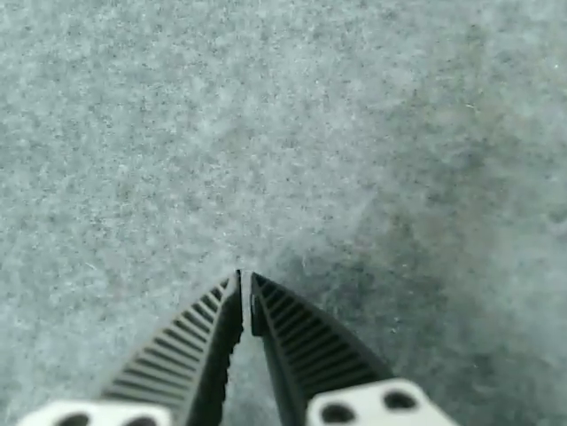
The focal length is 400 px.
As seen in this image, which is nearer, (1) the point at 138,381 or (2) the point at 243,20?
(1) the point at 138,381

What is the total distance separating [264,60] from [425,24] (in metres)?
0.070

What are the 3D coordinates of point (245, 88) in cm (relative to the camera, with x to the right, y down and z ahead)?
(-1.5, -5.5, 17.5)

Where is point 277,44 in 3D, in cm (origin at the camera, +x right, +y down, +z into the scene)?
(-0.1, -7.5, 17.7)

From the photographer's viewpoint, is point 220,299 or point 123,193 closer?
point 220,299

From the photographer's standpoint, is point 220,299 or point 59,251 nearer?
point 220,299

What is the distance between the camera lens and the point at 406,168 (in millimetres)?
158

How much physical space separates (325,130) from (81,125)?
110 millimetres

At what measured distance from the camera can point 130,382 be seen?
82mm

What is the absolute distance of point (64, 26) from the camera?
0.194m

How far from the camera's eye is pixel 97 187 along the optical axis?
17.3 cm

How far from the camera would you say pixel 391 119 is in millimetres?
163

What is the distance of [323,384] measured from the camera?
0.080 m

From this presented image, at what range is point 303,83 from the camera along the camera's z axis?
17.2 centimetres

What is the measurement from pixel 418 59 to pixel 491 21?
0.109 ft

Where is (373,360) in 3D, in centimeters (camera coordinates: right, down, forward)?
(2.0, 3.1, 8.6)

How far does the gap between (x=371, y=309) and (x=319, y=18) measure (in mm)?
126

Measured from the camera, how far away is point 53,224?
17.1cm

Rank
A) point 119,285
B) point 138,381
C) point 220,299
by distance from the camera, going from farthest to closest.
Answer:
point 119,285 > point 220,299 > point 138,381

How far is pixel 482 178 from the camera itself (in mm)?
153

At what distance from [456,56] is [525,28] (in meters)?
0.030

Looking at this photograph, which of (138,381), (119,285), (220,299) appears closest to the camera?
(138,381)

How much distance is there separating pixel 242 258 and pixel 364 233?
49 millimetres
